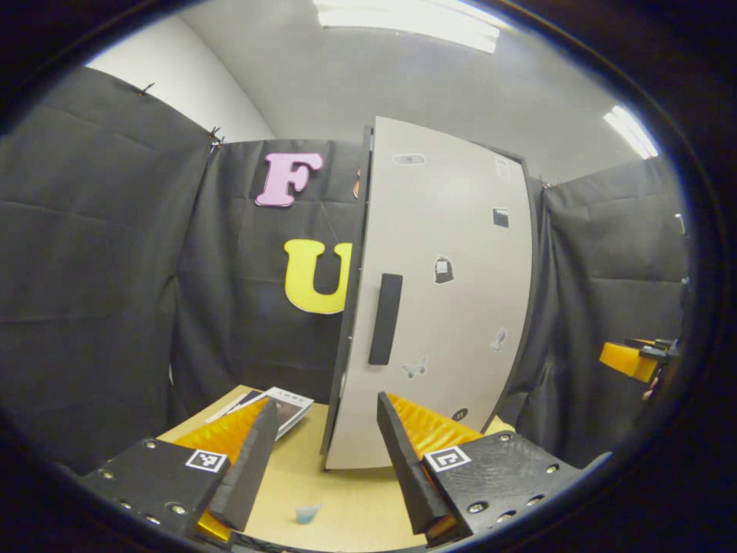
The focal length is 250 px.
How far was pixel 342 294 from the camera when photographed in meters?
0.854

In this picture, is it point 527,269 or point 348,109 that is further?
point 348,109

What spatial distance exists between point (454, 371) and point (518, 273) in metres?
0.242

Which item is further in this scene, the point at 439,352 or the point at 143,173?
the point at 143,173

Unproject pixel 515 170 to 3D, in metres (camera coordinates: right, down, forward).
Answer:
(0.345, -0.264, 0.432)

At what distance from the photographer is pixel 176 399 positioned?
69.1 centimetres

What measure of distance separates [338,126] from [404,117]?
645 mm

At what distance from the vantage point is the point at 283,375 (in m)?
0.835

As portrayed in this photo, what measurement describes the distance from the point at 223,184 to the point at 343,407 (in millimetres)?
1061

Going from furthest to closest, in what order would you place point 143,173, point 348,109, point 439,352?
point 348,109 > point 143,173 > point 439,352

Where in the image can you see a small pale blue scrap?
(305,513)

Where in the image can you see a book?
(281, 405)

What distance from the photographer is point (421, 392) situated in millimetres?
396

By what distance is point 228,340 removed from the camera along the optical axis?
81.2cm

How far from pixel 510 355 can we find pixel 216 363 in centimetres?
99.0

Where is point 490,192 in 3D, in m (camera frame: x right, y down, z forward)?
(0.250, -0.187, 0.423)

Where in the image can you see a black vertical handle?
(385, 319)

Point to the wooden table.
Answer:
(342, 499)

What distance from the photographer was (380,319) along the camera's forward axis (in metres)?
0.379

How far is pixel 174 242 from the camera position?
0.757 m

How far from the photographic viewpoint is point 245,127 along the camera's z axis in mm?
1530
